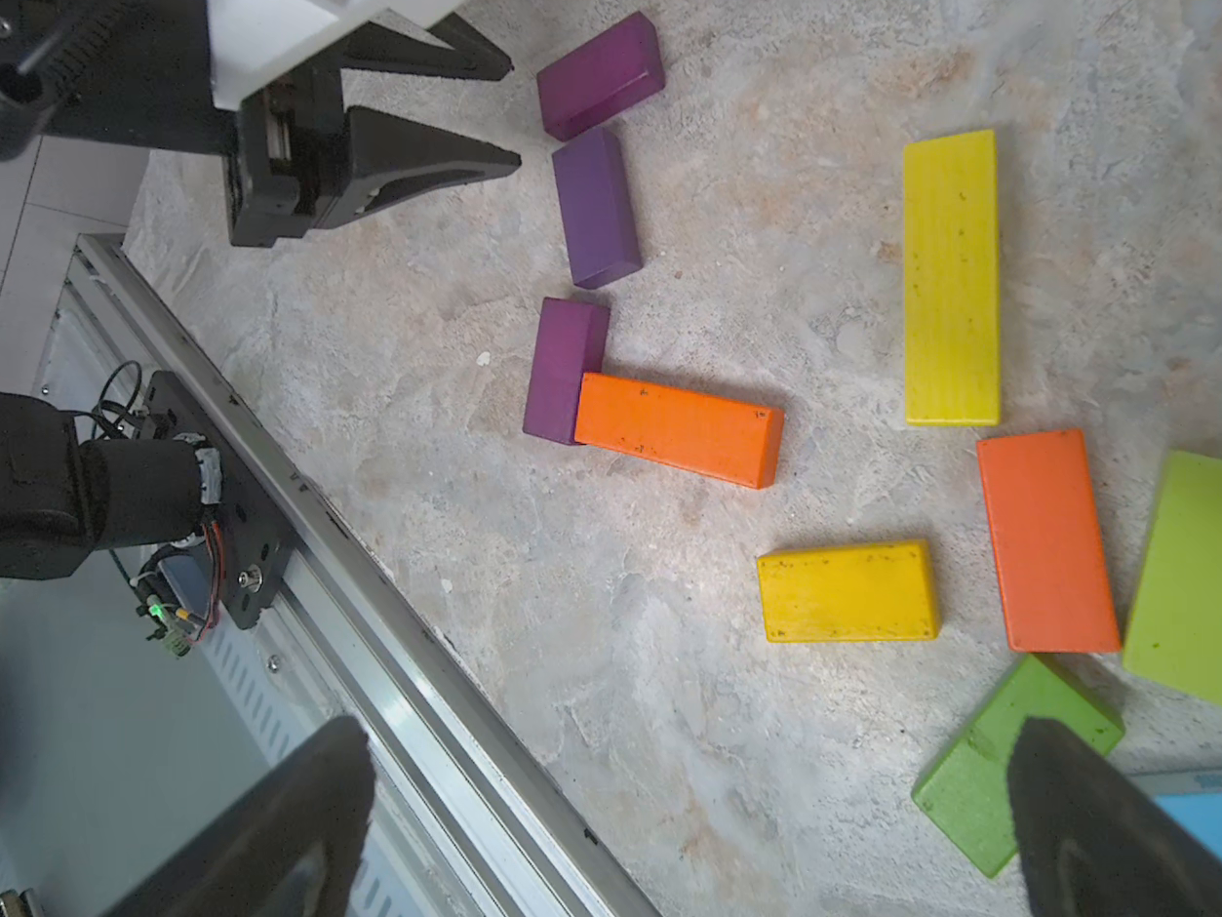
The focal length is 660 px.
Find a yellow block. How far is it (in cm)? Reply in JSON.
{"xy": [838, 594], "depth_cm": 23.0}
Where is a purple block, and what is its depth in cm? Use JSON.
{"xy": [611, 74], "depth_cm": 29.6}
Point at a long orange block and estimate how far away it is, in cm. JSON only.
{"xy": [694, 431], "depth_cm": 26.2}
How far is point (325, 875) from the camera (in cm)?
8.2
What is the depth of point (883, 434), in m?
0.240
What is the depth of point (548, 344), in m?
0.302
